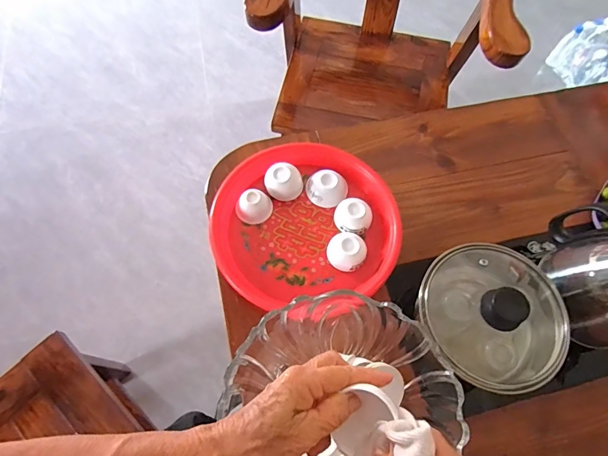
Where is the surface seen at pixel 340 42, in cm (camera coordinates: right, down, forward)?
(11.3, -58.2, 122.9)

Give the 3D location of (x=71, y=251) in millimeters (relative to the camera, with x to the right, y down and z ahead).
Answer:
(-756, 77, 1278)

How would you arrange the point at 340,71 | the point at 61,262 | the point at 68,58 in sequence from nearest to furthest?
the point at 340,71 → the point at 61,262 → the point at 68,58

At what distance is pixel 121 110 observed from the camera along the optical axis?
1532 mm

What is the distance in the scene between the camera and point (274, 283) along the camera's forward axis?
522 millimetres

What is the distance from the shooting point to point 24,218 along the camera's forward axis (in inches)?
53.21

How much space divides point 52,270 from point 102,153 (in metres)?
0.462

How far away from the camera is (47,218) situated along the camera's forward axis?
1.349 meters

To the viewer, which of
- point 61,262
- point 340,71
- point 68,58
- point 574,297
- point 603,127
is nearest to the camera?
point 574,297

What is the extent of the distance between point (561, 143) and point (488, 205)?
179 millimetres

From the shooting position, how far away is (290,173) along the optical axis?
556mm

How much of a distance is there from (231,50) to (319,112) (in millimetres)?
880

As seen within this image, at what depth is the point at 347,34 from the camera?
1227 millimetres

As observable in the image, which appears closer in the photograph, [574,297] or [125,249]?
[574,297]

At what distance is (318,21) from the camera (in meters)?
1.226

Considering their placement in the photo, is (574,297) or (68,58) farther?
(68,58)

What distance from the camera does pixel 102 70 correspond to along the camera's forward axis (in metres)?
1.604

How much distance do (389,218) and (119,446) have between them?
40.8cm

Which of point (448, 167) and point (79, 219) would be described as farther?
point (79, 219)

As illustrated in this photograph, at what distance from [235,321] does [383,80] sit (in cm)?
90.1

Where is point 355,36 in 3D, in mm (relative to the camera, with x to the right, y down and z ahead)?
(159, -596, 1223)

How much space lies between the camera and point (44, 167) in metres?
1.431

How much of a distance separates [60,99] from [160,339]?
3.485 ft
